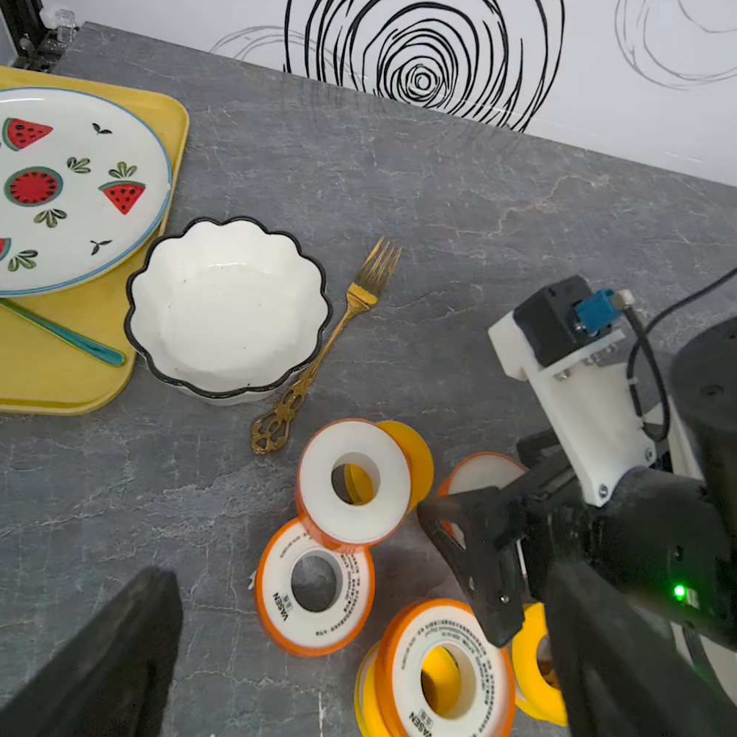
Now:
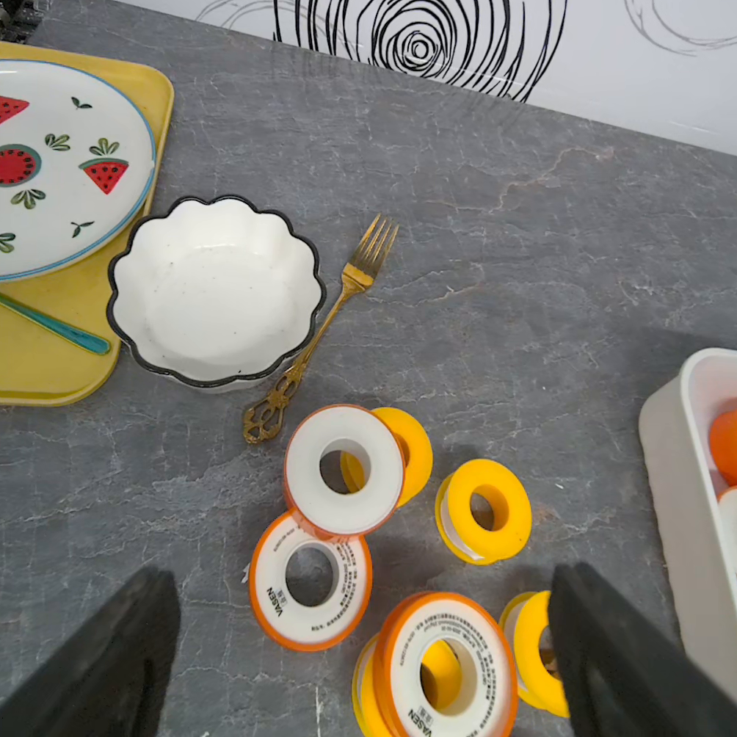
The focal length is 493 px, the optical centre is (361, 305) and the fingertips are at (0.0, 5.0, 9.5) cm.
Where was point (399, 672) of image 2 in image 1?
[401, 675]
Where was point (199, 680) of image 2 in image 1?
[205, 683]
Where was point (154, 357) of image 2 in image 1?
[168, 370]
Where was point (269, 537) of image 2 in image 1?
[275, 545]
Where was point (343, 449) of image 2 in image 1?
[353, 462]
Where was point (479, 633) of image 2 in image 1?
[478, 639]
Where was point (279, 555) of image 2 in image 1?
[285, 562]
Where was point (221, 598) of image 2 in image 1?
[228, 604]
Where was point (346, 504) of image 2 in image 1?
[356, 515]
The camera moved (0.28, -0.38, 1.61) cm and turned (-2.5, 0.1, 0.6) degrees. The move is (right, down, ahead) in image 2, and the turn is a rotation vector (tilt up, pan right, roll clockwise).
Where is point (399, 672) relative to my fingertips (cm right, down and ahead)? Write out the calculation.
In image 1: (401, 675)
Lens distortion: small
Corrected for the turn = (401, 675) rotated by (2.5, -0.1, -0.6) degrees = (403, 642)
Shift in y = 642 - 672 = -30 px
Pixels from centre = 642 - 305 = 337 px
Depth = (focal length * move down - pixels from centre * move ahead) / shift = (493 * (-0.38) - 337 * 1.61) / (-30) = (-187.34 - 542.57) / (-30) = -729.91 / (-30) = 24.3 cm
Right of the camera ~ 1.9 cm
Down from the camera ~ 16.9 cm
Offset = (right, down, depth) - fingertips = (1.9, 16.9, 24.3) - (0.0, 5.0, 9.5) = (1.9, 11.9, 14.8) cm
If I closed now, would that point be between the fingertips? no
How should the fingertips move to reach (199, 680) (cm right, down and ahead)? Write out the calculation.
In image 1: (205, 683)
Lens distortion: small
Corrected for the turn = (205, 683) rotated by (2.5, -0.1, -0.6) degrees = (213, 652)
Shift in y = 652 - 680 = -28 px
Pixels from centre = 652 - 305 = 347 px
Depth = (focal length * move down - pixels from centre * move ahead) / shift = (493 * (-0.38) - 347 * 1.61) / (-28) = (-187.34 - 558.67) / (-28) = -746.01 / (-28) = 26.6 cm
Right of the camera ~ -8.8 cm
Down from the camera ~ 18.9 cm
Offset = (right, down, depth) - fingertips = (-8.8, 18.9, 26.6) - (0.0, 5.0, 9.5) = (-8.8, 13.9, 17.1) cm
If I closed now, would that point be between the fingertips? no
